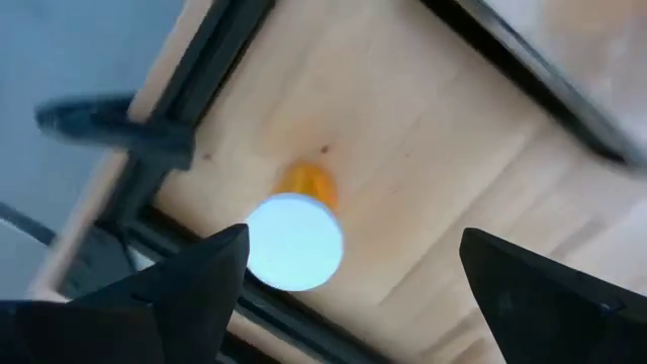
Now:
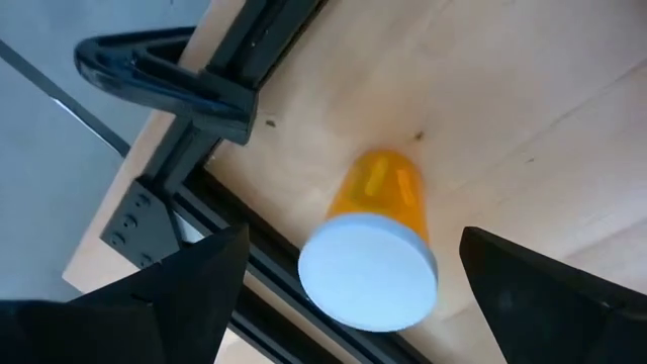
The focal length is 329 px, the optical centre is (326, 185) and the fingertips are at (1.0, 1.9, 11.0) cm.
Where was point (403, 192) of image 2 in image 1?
[320, 193]
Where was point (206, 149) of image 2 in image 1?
[154, 183]
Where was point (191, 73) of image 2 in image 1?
[138, 121]
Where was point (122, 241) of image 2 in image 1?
[75, 285]
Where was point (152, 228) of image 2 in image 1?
[106, 264]
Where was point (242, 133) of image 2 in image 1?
[185, 160]
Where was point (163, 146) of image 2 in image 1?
[115, 185]
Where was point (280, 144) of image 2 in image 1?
[217, 172]
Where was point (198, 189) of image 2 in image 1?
[150, 221]
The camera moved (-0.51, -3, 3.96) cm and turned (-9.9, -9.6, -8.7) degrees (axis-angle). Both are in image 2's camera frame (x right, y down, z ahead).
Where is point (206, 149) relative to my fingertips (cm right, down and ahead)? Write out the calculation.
Match in image 1: (154, 183)
Lens distortion: small
With the camera's turn undone = (154, 183) rotated by (9.9, 9.6, 8.7) degrees = (222, 107)
Disparity in y = 107 - 149 = -42 px
Pixels from centre = 107 - 185 = -78 px
Depth = (focal length * move down - pixels from centre * move ahead) / disparity = (329 * (-3) - (-78) * 3.96) / (-42) = (-987 - (-308.88)) / (-42) = -678.12 / (-42) = 16.1 cm
Right of the camera = (x - centre x) * depth / focal length = (206 - 326) * 16.1 / 329 = -5.9 cm
Down from the camera = (y - centre y) * depth / focal length = (149 - 185) * 16.1 / 329 = -1.8 cm
Offset = (right, down, depth) - fingertips = (-5.9, -1.8, 16.1) - (1.0, 1.9, 11.0) = (-6.9, -3.7, 5.1) cm
Is that point where the fingertips would close? no
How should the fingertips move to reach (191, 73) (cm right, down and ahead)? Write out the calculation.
Match in image 1: (138, 121)
Lens distortion: small
With the camera's turn undone = (138, 121) rotated by (9.9, 9.6, 8.7) degrees = (213, 43)
Disparity in y = 43 - 73 = -30 px
Pixels from centre = 43 - 185 = -142 px
Depth = (focal length * move down - pixels from centre * move ahead) / disparity = (329 * (-3) - (-142) * 3.96) / (-30) = (-987 - (-562.32)) / (-30) = -424.68 / (-30) = 14.2 cm
Right of the camera = (x - centre x) * depth / focal length = (191 - 326) * 14.2 / 329 = -5.8 cm
Down from the camera = (y - centre y) * depth / focal length = (73 - 185) * 14.2 / 329 = -4.8 cm
Offset = (right, down, depth) - fingertips = (-5.8, -4.8, 14.2) - (1.0, 1.9, 11.0) = (-6.8, -6.7, 3.2) cm
Is that point where the fingertips would close? no
